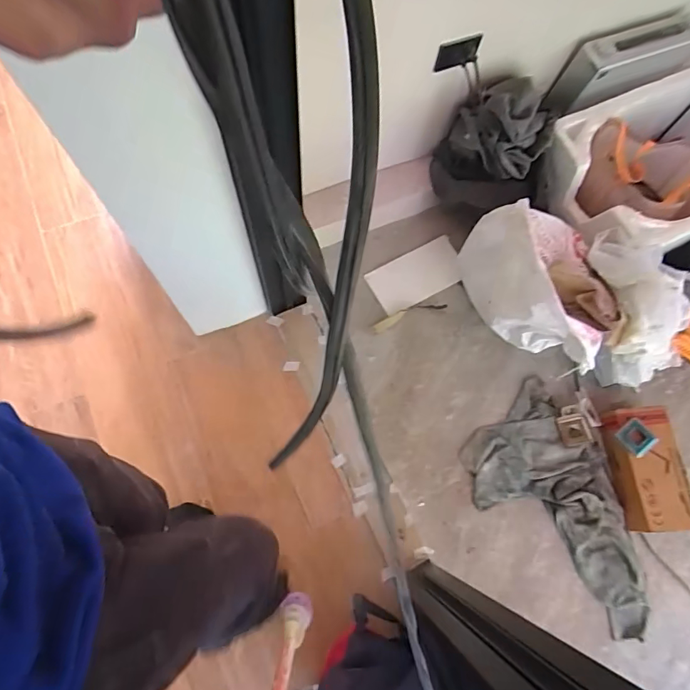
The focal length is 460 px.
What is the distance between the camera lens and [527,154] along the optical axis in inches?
50.54

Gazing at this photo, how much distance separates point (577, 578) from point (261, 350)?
1092 mm

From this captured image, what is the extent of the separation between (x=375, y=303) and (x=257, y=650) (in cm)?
100.5

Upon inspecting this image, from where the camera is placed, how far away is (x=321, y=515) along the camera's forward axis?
1.156 metres

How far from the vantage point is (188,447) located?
118.4 cm

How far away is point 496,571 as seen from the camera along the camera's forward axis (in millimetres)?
1280

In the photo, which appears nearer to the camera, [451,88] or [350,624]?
[350,624]

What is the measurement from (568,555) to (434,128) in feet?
4.341

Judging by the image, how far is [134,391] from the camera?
4.048 ft

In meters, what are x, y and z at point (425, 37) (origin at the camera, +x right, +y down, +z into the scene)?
(0.189, -0.724, 1.076)

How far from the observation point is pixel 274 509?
1.153 meters

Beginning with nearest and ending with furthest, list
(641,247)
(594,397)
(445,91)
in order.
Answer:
(641,247) → (445,91) → (594,397)

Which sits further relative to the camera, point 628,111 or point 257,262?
point 628,111

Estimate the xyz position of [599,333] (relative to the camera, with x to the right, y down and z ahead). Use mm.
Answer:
(615, -28, 1105)

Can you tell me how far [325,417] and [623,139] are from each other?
123.5cm

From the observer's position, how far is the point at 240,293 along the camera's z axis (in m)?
1.165

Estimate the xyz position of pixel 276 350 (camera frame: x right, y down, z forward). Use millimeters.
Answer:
(-191, 17, 1273)

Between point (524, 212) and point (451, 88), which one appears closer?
point (524, 212)

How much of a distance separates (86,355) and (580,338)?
1.267 meters

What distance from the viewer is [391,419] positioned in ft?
4.607

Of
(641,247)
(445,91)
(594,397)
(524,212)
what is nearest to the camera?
(524,212)

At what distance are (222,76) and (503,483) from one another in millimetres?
1387

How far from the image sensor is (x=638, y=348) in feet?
3.621
